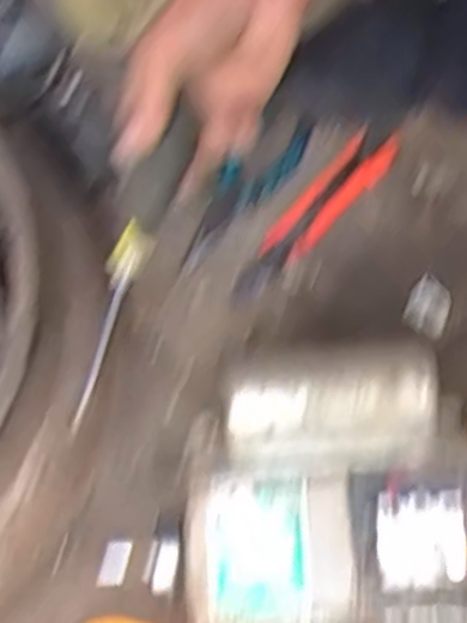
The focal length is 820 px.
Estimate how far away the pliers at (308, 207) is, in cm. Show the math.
Edge pixels: (392, 129), (235, 303)
Actual span parallel to the image plane ~ 18.5 cm
Span in pixels = sqrt((392 - 235)**2 + (303 - 129)**2) = 234 px
Distance = focal length * actual span / span in pixels = 820 * 18.5 / 234 = 64.8 cm
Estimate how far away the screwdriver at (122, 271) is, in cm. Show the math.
Edge pixels: (197, 118), (72, 421)
Actual span parallel to the image plane ~ 19.2 cm
Span in pixels = sqrt((197 - 72)**2 + (421 - 118)**2) = 328 px
Distance = focal length * actual span / span in pixels = 820 * 19.2 / 328 = 48.0 cm
